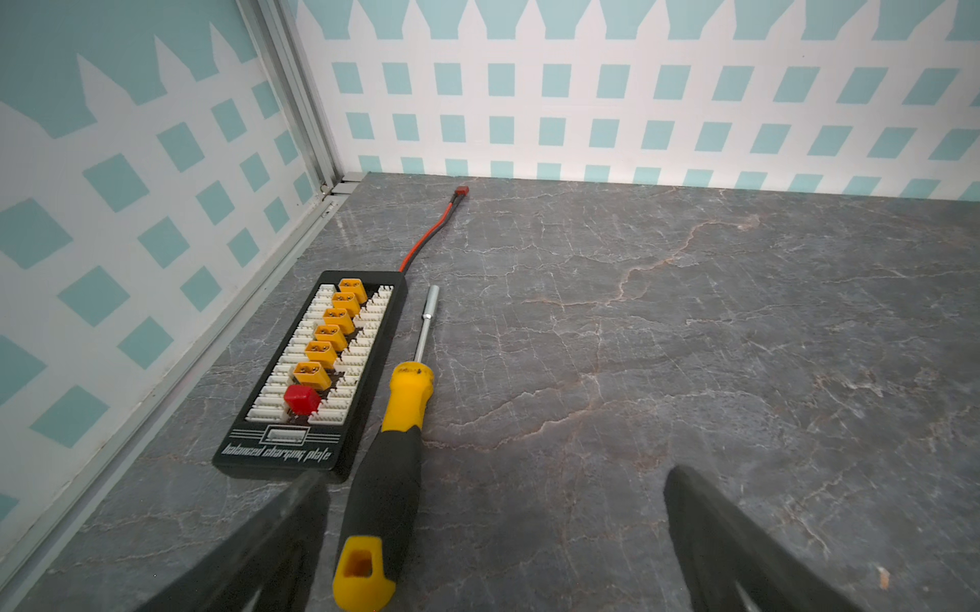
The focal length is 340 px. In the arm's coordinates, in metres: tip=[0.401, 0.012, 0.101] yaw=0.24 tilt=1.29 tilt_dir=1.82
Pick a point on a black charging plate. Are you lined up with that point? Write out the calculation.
Black charging plate: at (318, 370)
Going straight down, the gripper lands at: (501, 568)
Offset right in the image ≈ -0.107 m
Offset up in the image ≈ 0.086 m
Image right, in the arm's axes = (cos(yaw), sin(yaw)) = (cos(0.24), sin(0.24)) = (0.971, 0.238)
Image up, in the arm's axes = (-sin(yaw), cos(yaw)) = (-0.238, 0.971)
Move = offset right × image right + offset up × image up = -0.107 × (0.971, 0.238) + 0.086 × (-0.238, 0.971) = (-0.124, 0.058) m
Target = tip + move = (0.401, 0.012) + (-0.124, 0.058) = (0.277, 0.070) m
Length of the move = √((-0.124)² + 0.058²) = 0.137 m
Lined up (within 0.02 m)? 0.137 ≥ 0.02, so no
